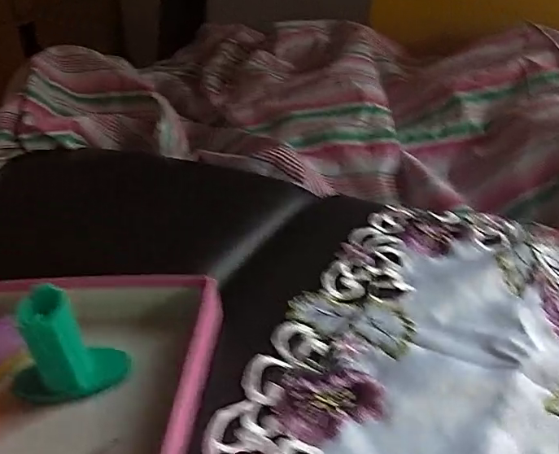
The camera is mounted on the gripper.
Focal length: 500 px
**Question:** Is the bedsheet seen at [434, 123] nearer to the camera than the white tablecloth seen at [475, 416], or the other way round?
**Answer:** the white tablecloth

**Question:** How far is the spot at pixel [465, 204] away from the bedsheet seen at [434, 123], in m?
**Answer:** 0.129 m

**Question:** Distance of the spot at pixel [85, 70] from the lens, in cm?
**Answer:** 73.7 cm

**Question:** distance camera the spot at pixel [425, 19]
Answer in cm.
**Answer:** 82.9 cm

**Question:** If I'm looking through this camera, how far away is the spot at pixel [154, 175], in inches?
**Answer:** 20.5 in

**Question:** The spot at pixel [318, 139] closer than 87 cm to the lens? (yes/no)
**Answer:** yes

